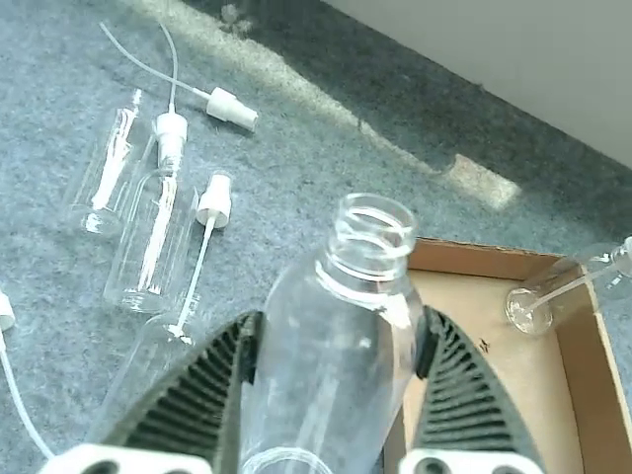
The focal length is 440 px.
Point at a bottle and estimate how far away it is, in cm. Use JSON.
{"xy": [551, 296], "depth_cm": 31.5}
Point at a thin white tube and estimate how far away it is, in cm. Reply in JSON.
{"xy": [14, 390], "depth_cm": 25.4}
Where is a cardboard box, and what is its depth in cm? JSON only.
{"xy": [560, 379], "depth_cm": 32.9}
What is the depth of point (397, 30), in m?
0.455
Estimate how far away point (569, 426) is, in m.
0.314
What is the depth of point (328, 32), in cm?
44.8
